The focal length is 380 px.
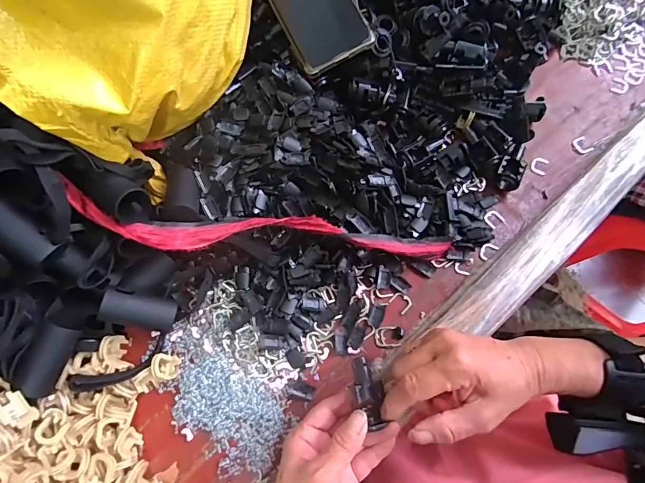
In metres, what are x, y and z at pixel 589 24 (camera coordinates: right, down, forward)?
(0.324, -0.262, 0.463)

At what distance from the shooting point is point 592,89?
0.46m

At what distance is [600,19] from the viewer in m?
0.46

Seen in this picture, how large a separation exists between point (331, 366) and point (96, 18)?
12.83 inches

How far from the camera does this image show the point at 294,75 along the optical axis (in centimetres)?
39.2

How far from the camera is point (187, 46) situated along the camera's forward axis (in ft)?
0.95

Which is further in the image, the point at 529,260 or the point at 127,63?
the point at 529,260

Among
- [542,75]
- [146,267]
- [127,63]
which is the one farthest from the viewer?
[542,75]

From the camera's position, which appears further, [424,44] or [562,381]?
[424,44]

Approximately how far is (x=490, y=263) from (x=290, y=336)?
212mm

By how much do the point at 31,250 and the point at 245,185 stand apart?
0.18 meters

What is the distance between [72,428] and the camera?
31.9cm

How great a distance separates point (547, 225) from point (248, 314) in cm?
31.1

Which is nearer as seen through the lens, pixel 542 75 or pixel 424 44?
pixel 424 44

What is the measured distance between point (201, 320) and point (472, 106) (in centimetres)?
36.5

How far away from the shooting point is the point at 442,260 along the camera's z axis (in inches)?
15.34

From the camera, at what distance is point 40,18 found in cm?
24.7

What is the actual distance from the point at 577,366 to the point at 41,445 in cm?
42.6

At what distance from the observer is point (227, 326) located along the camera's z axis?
0.36 metres

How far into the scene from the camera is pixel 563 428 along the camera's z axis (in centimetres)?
30.0

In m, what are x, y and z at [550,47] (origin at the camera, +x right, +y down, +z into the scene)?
(0.276, -0.235, 0.463)

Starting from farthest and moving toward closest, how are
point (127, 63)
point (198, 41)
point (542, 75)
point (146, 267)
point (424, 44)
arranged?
point (542, 75) → point (424, 44) → point (146, 267) → point (198, 41) → point (127, 63)

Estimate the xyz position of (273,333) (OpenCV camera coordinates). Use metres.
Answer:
(-0.046, 0.086, 0.358)
